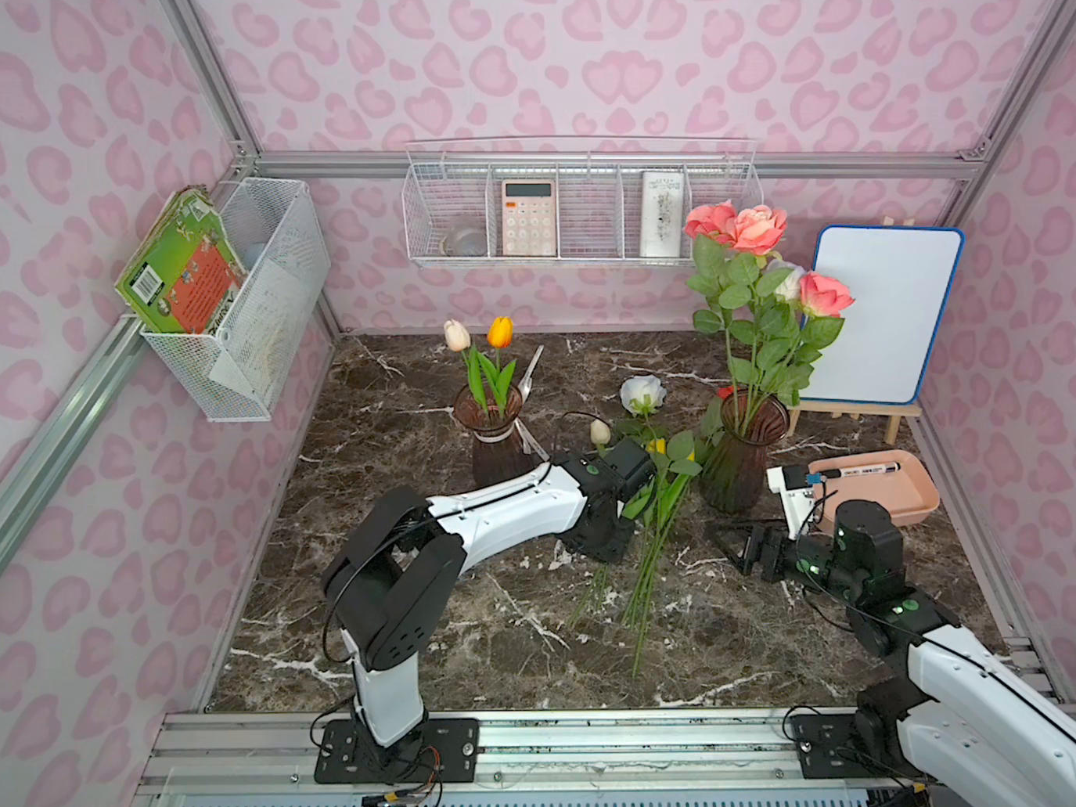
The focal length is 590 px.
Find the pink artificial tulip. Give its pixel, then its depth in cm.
(456, 334), 81.9 cm
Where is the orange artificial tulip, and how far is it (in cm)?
(489, 383), 86.3 cm
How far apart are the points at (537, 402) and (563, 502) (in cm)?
52.9
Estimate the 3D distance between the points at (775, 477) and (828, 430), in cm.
37.5
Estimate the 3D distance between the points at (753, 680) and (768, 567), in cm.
20.7
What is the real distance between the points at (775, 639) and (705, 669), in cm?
11.4
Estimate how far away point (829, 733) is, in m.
0.748
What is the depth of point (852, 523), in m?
0.642
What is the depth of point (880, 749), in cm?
66.4
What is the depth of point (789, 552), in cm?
72.0
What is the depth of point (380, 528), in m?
0.497
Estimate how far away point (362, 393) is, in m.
1.141
